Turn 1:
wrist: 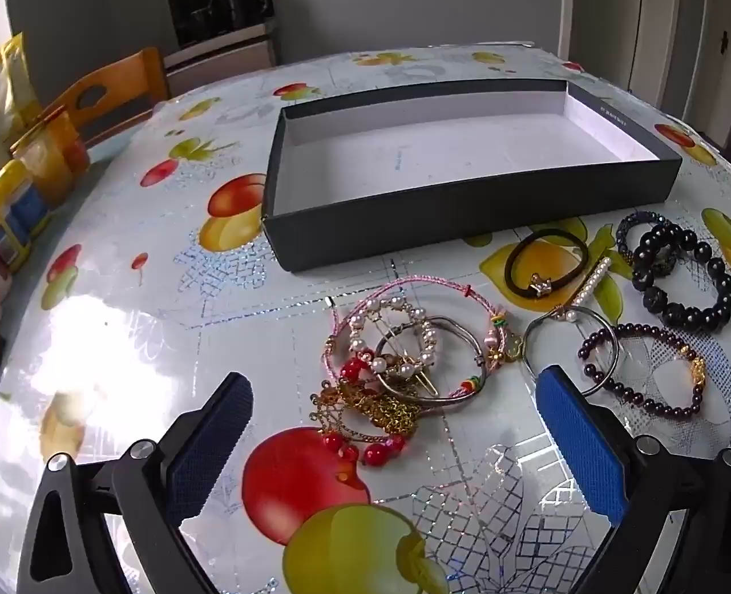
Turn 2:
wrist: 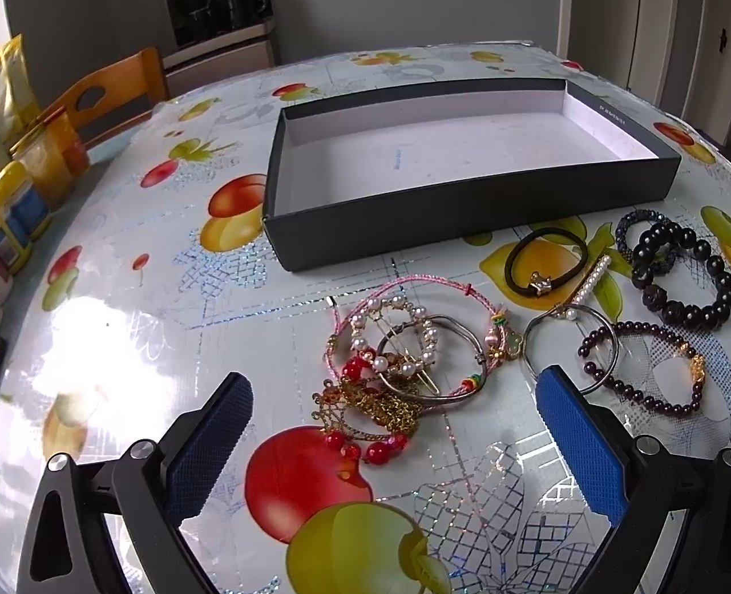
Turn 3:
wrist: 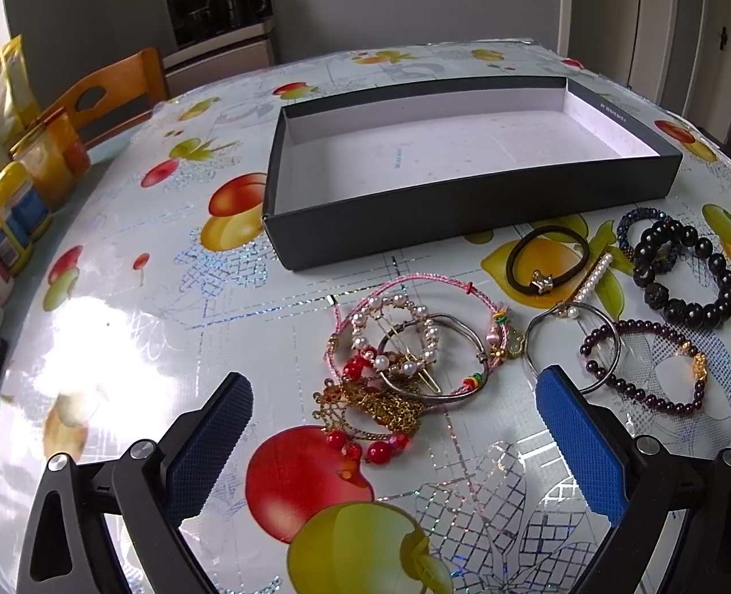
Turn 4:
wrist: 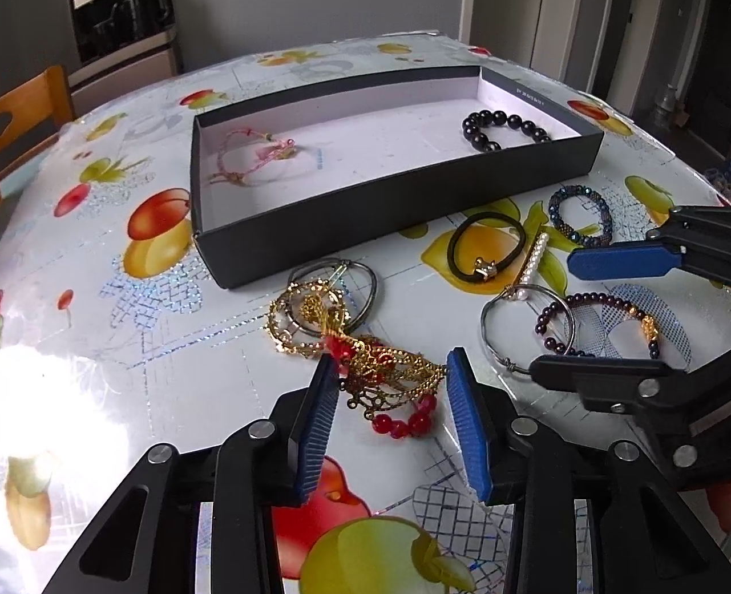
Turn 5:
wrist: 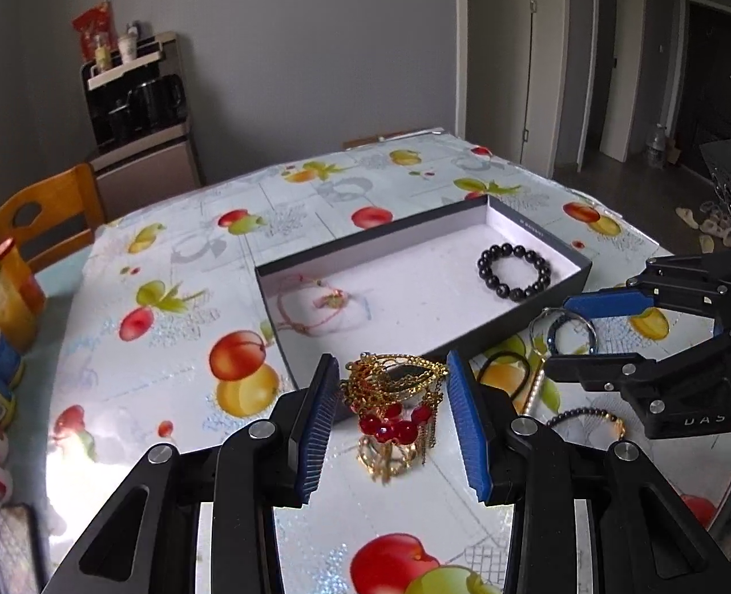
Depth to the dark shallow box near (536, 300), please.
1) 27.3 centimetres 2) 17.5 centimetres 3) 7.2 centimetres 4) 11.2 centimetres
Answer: 1) 27.3 centimetres
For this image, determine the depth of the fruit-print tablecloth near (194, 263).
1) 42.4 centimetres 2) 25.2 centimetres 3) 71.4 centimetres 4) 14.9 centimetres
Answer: 1) 42.4 centimetres
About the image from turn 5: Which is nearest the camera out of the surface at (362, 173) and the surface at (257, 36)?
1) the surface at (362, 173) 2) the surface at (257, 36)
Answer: 1) the surface at (362, 173)
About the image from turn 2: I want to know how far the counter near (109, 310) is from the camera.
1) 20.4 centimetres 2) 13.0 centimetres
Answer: 1) 20.4 centimetres
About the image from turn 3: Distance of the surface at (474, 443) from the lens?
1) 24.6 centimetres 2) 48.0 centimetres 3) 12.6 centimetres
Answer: 3) 12.6 centimetres
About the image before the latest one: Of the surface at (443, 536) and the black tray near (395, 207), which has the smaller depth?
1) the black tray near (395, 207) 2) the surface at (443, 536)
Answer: 2) the surface at (443, 536)
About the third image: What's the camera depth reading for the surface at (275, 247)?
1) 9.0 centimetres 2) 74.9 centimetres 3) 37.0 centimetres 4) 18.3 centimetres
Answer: 4) 18.3 centimetres
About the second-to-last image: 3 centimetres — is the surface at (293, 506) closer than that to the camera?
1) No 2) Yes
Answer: 1) No
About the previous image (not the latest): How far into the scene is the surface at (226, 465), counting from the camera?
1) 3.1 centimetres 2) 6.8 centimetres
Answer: 2) 6.8 centimetres
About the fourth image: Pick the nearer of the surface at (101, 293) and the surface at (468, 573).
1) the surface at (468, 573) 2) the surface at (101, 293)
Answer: 1) the surface at (468, 573)
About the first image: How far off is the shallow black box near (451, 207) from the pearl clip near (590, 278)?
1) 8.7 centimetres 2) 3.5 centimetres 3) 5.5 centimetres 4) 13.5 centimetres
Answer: 1) 8.7 centimetres
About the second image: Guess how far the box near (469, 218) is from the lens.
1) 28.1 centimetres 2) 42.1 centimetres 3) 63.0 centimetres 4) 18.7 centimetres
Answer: 4) 18.7 centimetres
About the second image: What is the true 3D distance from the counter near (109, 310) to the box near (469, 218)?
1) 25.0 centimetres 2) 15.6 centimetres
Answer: 1) 25.0 centimetres
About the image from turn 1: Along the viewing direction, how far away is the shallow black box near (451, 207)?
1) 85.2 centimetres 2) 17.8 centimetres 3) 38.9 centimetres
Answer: 2) 17.8 centimetres
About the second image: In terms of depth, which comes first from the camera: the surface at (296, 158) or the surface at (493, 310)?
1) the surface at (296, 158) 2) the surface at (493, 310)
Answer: 2) the surface at (493, 310)
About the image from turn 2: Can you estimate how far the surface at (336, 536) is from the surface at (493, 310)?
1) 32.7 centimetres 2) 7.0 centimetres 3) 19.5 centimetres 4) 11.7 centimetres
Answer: 4) 11.7 centimetres
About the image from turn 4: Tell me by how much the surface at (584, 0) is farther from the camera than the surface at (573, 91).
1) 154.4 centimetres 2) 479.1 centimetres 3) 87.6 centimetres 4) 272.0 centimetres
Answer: 3) 87.6 centimetres
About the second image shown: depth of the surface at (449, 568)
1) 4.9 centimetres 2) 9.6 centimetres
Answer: 2) 9.6 centimetres
